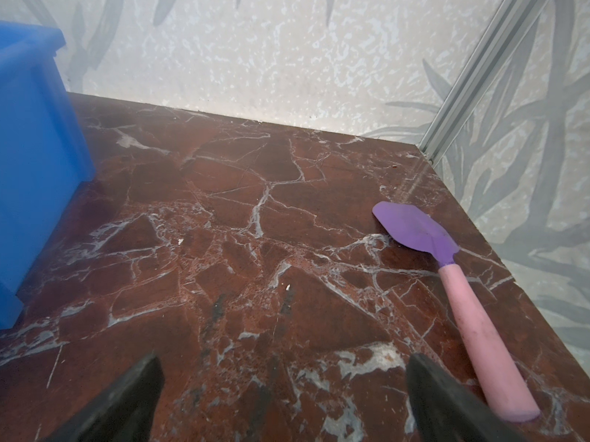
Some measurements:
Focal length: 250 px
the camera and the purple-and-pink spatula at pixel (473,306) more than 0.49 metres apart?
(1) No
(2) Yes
1
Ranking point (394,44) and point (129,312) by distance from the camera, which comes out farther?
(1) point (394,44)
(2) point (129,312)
1
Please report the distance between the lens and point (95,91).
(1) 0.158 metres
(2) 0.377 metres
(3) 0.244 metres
2
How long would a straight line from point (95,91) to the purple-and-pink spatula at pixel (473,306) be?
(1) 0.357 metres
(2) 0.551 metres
2
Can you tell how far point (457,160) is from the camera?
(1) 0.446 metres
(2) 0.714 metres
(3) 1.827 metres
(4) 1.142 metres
1
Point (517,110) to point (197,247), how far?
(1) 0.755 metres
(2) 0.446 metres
2
